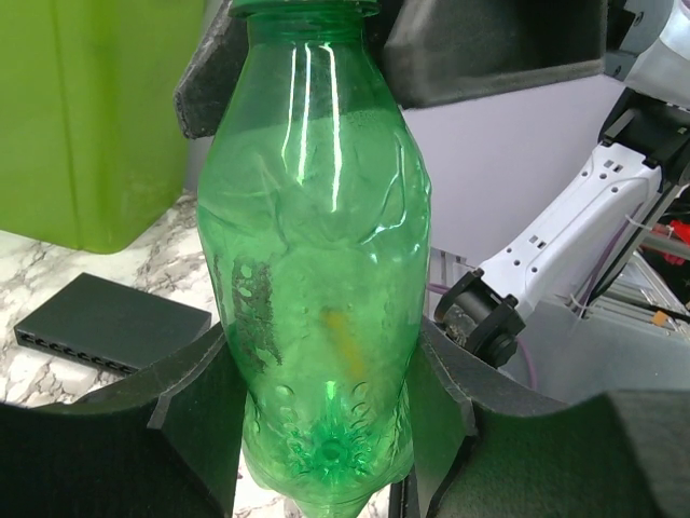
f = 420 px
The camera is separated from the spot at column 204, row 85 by 11.8 centimetres.
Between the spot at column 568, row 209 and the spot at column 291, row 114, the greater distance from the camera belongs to the spot at column 568, row 209.
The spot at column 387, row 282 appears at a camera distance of 9.9 centimetres.
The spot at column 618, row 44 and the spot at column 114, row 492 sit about 28.9 centimetres from each other.
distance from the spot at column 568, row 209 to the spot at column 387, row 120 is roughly 39.3 centimetres
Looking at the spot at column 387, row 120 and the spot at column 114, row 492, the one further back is the spot at column 387, row 120.
